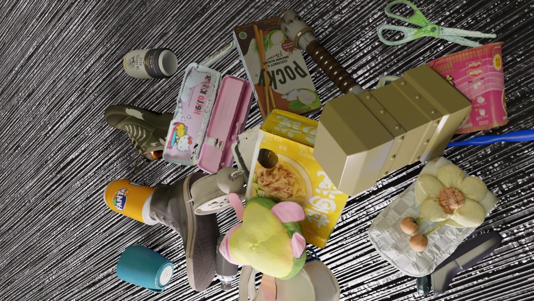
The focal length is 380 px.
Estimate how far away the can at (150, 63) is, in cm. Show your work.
Edges: (123, 64), (177, 62)
Actual size ≈ 12.1 cm
Size in the image = √((177 - 123)² + (64 - 62)²) = 54 px
Distance from the camera = focal length · actual size / size in the image = 380 · 12.1 / 54 = 85.1 cm
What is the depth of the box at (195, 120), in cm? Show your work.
Edges: (206, 65), (176, 164)
Actual size ≈ 20.5 cm
Size in the image = √((206 - 176)² + (164 - 65)²) = 103 px
Distance from the camera = focal length · actual size / size in the image = 380 · 20.5 / 103 = 75.6 cm
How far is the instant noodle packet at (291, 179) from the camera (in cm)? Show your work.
Edges: (274, 109), (322, 247)
Actual size ≈ 24.5 cm
Size in the image = √((322 - 274)² + (247 - 109)²) = 146 px
Distance from the camera = focal length · actual size / size in the image = 380 · 24.5 / 146 = 63.8 cm
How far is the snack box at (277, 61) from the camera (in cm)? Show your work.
Edges: (264, 19), (299, 114)
Actual size ≈ 18.1 cm
Size in the image = √((299 - 264)² + (114 - 19)²) = 101 px
Distance from the camera = focal length · actual size / size in the image = 380 · 18.1 / 101 = 68.1 cm
